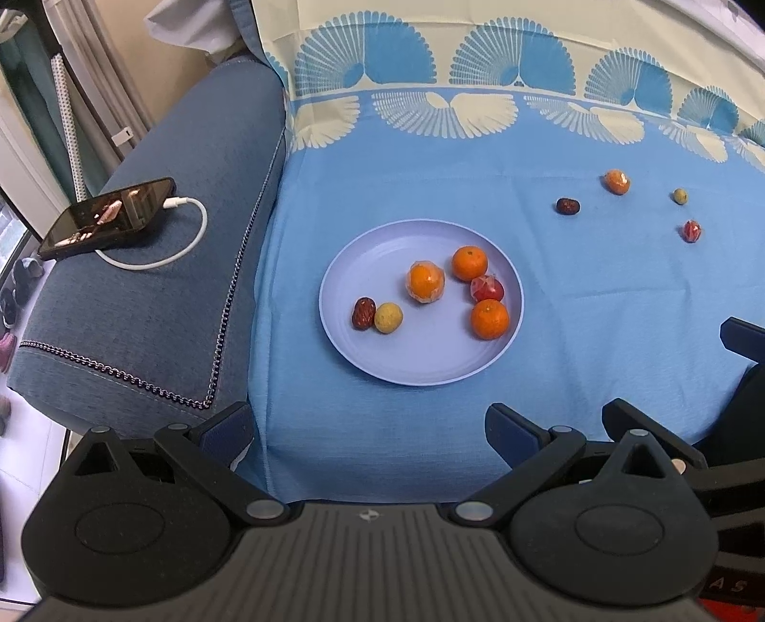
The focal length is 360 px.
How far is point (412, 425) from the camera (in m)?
0.295
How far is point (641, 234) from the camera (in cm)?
37.1
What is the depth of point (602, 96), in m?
0.539
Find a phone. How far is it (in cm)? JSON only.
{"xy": [108, 218], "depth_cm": 25.0}
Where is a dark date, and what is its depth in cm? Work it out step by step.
Location: (364, 314)
Edges: (360, 330), (366, 297)
Size in pixels = √((366 - 360)² + (330 - 297)²) = 34 px
True size ≈ 3.3 cm
Distance = focal length · true size / size in pixels = 360 · 3.3 / 34 = 34.9 cm
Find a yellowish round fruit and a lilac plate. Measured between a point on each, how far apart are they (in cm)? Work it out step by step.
Yellowish round fruit: at (387, 317), depth ≈ 33.1 cm
Lilac plate: at (364, 349), depth ≈ 33.5 cm
Gap across the image ≈ 3.8 cm
Depth gap = 33.5 - 33.1 = 0.4 cm
Distance = √(gap across the image² + depth gap²) = √(3.8² + 0.4²) = 3.8 cm
